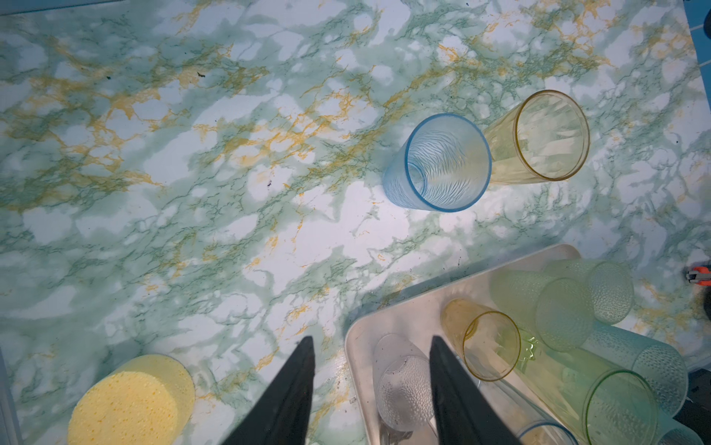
- end effector tip to the round yellow sponge at (130,401) distance: 0.336 metres
